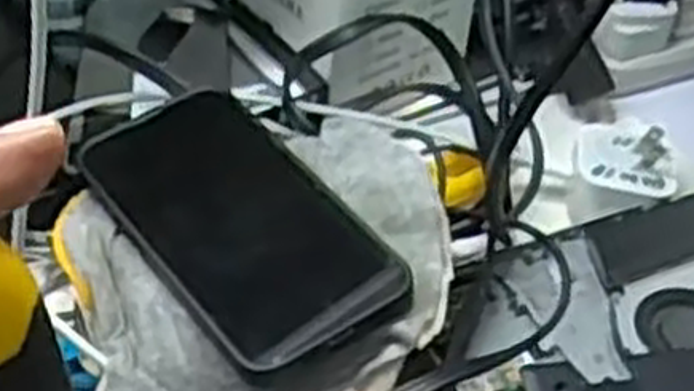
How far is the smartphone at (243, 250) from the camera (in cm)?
48.5
